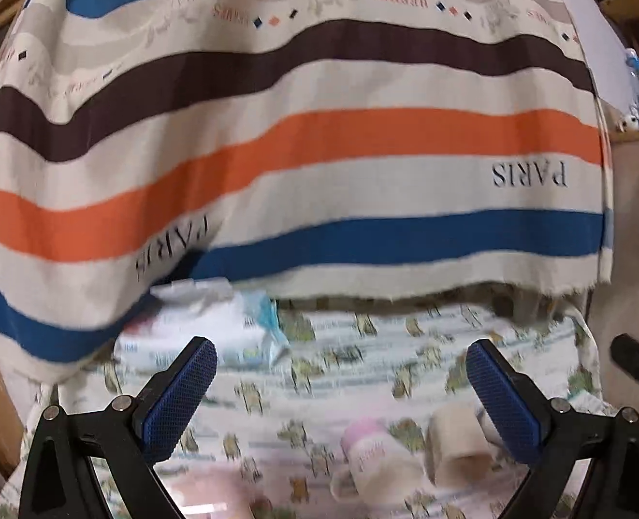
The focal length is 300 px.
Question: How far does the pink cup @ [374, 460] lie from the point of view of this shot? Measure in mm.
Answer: The camera is separated from the pink cup @ [374, 460] by 265 mm.

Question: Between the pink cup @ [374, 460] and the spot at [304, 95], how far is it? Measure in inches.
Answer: Straight-line distance, the spot at [304, 95] to the pink cup @ [374, 460]: 16.5 in.

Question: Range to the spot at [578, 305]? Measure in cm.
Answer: The depth of the spot at [578, 305] is 41.3 cm.

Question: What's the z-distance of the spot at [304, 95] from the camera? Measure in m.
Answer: The depth of the spot at [304, 95] is 0.309 m.

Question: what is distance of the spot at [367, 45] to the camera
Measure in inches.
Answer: From the viewpoint of this photo, the spot at [367, 45] is 11.8 in away.

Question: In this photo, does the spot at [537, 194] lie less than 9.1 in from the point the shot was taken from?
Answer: No

